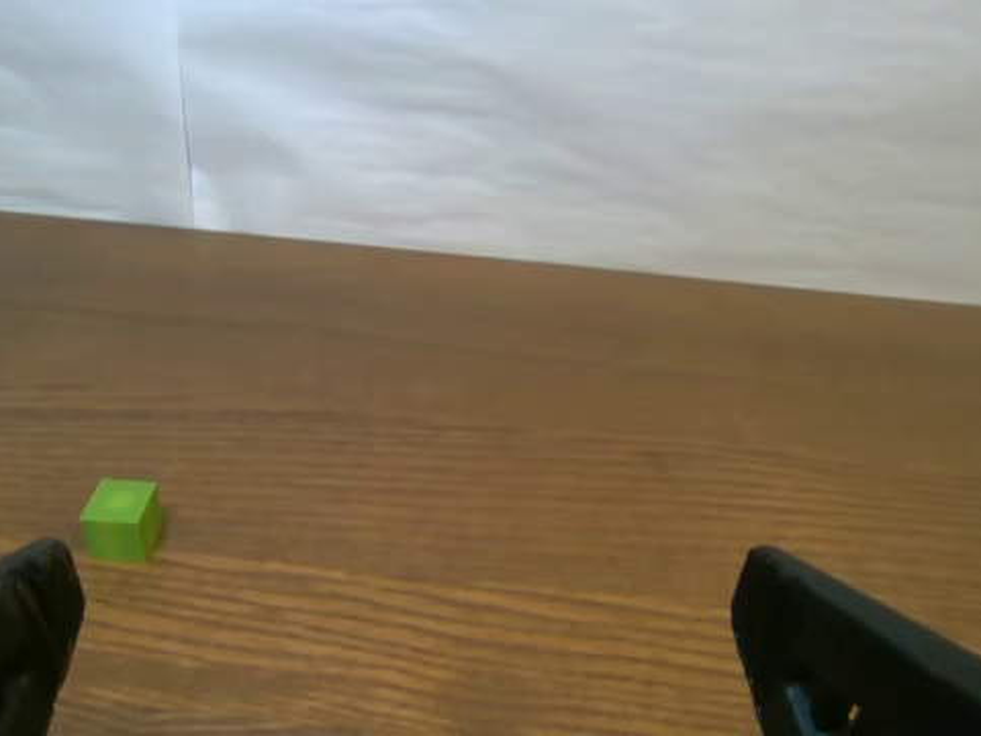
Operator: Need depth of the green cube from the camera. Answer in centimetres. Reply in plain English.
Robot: Somewhere near 29.5 centimetres.
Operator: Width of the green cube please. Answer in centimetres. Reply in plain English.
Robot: Just about 3.4 centimetres.
